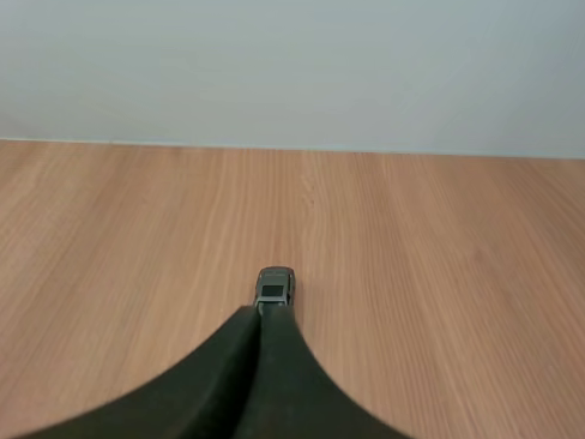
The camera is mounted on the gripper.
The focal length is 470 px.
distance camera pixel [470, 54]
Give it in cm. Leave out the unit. 44.3
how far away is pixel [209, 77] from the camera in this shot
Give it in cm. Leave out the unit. 45.8
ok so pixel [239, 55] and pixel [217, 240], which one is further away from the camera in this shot pixel [239, 55]
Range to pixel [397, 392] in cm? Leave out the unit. 27.4
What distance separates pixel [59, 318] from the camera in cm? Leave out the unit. 31.3
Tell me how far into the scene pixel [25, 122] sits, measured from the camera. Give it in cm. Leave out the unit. 48.9
